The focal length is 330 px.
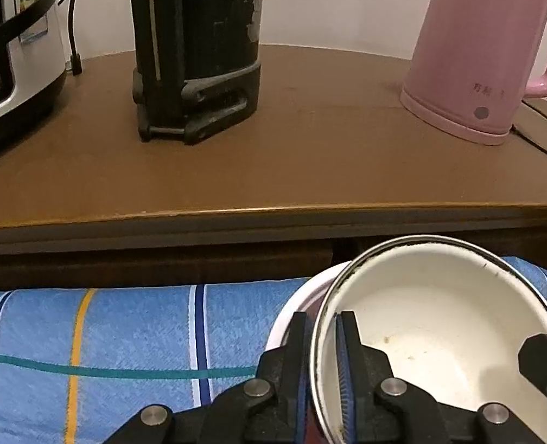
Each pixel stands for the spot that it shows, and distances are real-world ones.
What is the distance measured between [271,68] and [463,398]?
1.329 ft

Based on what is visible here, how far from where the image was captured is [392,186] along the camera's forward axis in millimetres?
227

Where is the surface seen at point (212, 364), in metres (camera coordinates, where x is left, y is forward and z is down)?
(0.036, 0.174, 0.079)

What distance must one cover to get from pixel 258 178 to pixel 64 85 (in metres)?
0.346

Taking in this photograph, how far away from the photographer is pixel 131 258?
8.47 inches

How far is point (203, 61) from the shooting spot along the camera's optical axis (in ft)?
0.723

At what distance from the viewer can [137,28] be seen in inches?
7.31

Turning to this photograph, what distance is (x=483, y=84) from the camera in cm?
26.4

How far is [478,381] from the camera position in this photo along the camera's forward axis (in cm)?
11.7

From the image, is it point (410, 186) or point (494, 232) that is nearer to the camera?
point (410, 186)

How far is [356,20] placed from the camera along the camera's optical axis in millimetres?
474

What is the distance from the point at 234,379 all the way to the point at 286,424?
111 mm

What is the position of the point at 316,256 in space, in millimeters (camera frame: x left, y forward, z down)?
(-30, 237, 25)

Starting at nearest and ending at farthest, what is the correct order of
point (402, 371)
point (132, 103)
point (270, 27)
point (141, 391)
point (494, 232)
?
1. point (402, 371)
2. point (141, 391)
3. point (494, 232)
4. point (132, 103)
5. point (270, 27)

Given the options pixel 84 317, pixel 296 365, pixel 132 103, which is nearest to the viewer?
pixel 296 365

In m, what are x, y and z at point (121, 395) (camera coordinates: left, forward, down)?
(0.087, 0.154, 0.093)

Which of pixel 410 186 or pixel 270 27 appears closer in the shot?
pixel 410 186

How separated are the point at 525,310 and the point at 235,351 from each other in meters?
0.151

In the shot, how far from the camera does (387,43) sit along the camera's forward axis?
504 mm

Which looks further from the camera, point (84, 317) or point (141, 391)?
point (84, 317)

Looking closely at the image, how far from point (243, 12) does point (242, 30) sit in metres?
0.014

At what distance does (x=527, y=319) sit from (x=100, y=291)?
249mm

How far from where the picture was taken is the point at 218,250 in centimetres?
22.3
